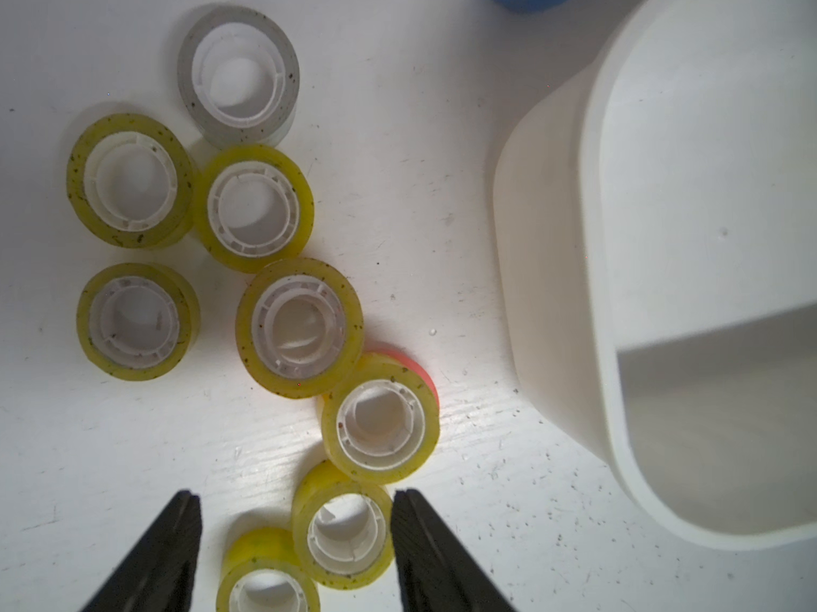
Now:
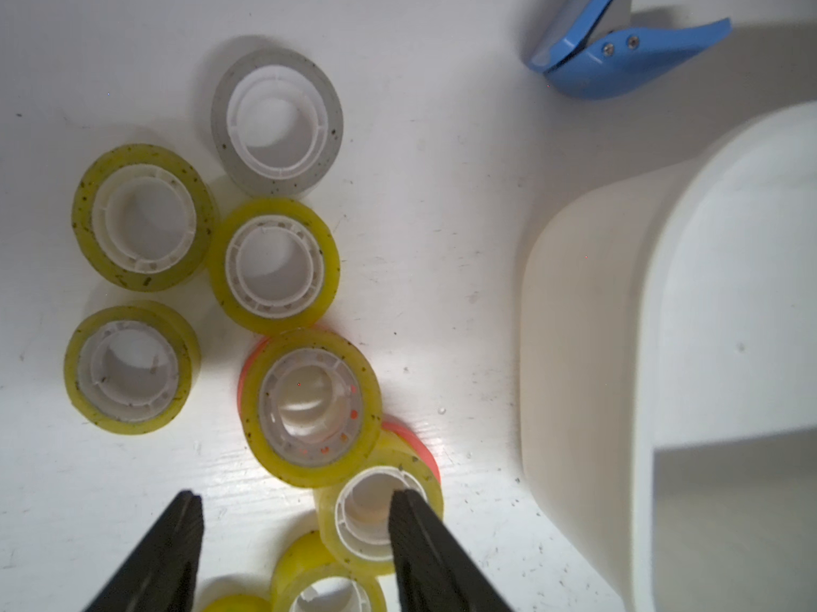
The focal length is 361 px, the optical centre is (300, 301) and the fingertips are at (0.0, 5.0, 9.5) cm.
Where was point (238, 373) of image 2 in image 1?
[234, 316]
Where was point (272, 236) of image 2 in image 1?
[250, 186]
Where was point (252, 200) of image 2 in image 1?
[225, 151]
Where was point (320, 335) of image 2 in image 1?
[301, 262]
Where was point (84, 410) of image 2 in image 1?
[99, 362]
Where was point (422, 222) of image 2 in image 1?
[390, 154]
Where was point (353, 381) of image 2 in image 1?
[336, 300]
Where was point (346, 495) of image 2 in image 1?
[346, 413]
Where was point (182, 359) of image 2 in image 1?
[180, 307]
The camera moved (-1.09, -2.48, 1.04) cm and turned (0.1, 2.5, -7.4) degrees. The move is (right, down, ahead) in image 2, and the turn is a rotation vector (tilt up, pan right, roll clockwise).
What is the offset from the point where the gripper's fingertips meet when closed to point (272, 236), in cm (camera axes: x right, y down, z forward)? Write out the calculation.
Same point in image 1: (250, 186)
Lens distortion: small
With the camera's turn undone = (250, 186) rotated by (-0.1, -2.5, 7.4) degrees = (249, 179)
Disparity in y = 179 - 236 = -57 px
Pixels from centre = 179 - 301 = -122 px
Depth = (focal length * move down - pixels from centre * move ahead) / disparity = (361 * (-2.48) - (-122) * 1.04) / (-57) = (-895.28 - (-126.88)) / (-57) = -768.4 / (-57) = 13.5 cm
Right of the camera = (x - centre x) * depth / focal length = (272 - 300) * 13.5 / 361 = -1.0 cm
Down from the camera = (y - centre y) * depth / focal length = (236 - 301) * 13.5 / 361 = -2.4 cm
Offset = (right, down, depth) - fingertips = (-1.0, -2.4, 13.5) - (0.0, 5.0, 9.5) = (-1.0, -7.4, 4.0) cm
Between the fingers? no
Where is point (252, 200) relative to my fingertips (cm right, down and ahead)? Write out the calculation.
Same point in image 1: (225, 151)
Lens distortion: small
With the camera's turn undone = (225, 151) rotated by (-0.1, -2.5, 7.4) degrees = (229, 141)
Disparity in y = 141 - 200 = -59 px
Pixels from centre = 141 - 301 = -160 px
Depth = (focal length * move down - pixels from centre * move ahead) / disparity = (361 * (-2.48) - (-160) * 1.04) / (-59) = (-895.28 - (-166.4)) / (-59) = -728.88 / (-59) = 12.4 cm
Right of the camera ~ -1.6 cm
Down from the camera ~ -3.3 cm
Offset = (right, down, depth) - fingertips = (-1.6, -3.3, 12.4) - (0.0, 5.0, 9.5) = (-1.6, -8.3, 2.9) cm
Between the fingers? no
